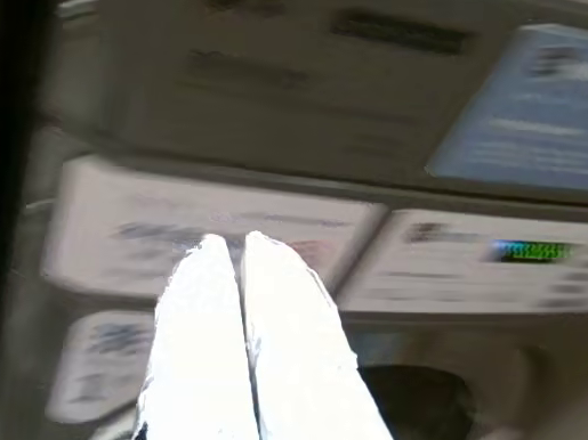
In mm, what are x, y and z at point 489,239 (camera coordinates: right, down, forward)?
(130, 15, 536)

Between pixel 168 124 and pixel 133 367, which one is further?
pixel 133 367

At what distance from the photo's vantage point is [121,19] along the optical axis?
34.9cm

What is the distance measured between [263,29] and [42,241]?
0.633 feet

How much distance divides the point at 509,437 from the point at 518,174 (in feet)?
1.72

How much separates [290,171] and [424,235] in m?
0.12

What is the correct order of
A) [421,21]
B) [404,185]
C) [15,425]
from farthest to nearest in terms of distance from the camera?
[15,425], [404,185], [421,21]

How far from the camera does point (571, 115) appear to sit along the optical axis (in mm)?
463

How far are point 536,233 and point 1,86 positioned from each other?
0.37 m

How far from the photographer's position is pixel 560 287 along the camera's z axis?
62.7 centimetres

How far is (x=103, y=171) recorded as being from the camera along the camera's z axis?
1.336 feet

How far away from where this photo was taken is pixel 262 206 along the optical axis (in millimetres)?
449

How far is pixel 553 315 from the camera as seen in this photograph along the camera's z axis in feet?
2.18

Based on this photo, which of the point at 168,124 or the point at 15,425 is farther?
the point at 15,425

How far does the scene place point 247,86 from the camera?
1.257 feet

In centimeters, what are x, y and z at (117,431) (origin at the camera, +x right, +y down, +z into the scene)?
(-14.9, 17.8, 60.6)

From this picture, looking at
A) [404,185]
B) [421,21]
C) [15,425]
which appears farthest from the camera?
[15,425]

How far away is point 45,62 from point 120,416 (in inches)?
12.78

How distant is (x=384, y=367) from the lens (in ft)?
2.19

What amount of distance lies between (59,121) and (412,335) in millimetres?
347

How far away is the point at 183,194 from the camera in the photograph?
428mm

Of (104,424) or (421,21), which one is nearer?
(421,21)

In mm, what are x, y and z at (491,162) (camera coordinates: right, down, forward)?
(114, -33, 473)
